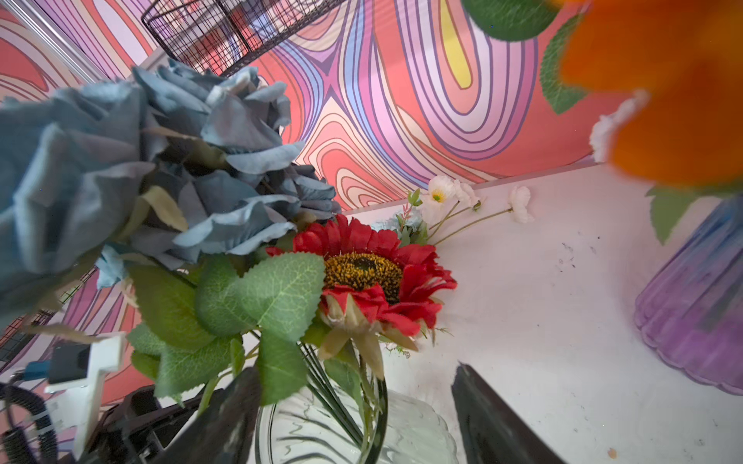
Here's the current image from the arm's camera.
(1) In the camera view, which horizontal direction from the red flower located at (x=390, y=277) is the gripper in?
Solution: Left.
(2) Determine whether the gripper lies to the right or left of the green stem located at (x=509, y=210) in image coordinates.
Solution: Left.
(3) Which is it for the red flower located at (x=390, y=277) to reach the green stem located at (x=509, y=210): farther from the camera, or closer to it?
Solution: Farther.
